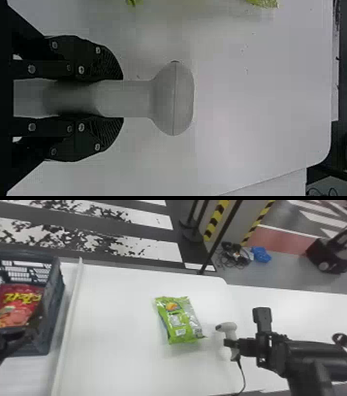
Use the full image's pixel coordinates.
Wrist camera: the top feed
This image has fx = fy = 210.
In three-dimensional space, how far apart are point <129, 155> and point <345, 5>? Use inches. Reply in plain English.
Between point <129, 155> and point <345, 5>, the distance is 83.0in.
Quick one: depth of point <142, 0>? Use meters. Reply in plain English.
The camera sees point <142, 0> at a depth of 0.248m.
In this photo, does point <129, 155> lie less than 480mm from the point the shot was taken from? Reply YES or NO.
YES
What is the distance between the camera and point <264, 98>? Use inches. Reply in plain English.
Point <264, 98> lies at roughly 12.8in from the camera.
